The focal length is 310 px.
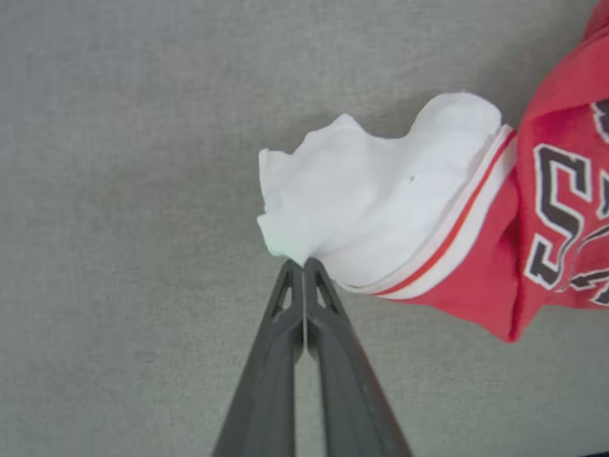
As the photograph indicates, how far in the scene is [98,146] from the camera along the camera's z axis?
7.93 inches

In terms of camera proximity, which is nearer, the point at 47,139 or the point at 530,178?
the point at 530,178

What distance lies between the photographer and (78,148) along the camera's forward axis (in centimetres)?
20.2

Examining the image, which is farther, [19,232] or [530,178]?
[19,232]

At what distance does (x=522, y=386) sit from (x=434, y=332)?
3.18 inches

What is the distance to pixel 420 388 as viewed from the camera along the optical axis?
0.212 metres

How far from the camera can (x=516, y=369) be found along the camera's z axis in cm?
21.2

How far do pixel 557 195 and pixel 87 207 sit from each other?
26.5 cm

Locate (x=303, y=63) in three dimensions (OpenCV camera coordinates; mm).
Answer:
(0, -107, 197)

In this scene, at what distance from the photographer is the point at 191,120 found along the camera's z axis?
0.199 m

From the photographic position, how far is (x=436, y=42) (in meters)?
0.194

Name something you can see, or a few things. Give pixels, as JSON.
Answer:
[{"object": "bunched white sleeve", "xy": [370, 209]}]

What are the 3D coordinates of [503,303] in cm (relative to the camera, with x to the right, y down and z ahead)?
(9.2, 3.5, 14.2)

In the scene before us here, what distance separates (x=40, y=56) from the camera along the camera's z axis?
8.06 inches

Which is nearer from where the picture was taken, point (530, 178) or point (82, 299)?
point (530, 178)

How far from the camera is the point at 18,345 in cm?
20.9

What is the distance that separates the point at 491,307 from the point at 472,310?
0.010 metres

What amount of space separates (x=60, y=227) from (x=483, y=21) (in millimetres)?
310
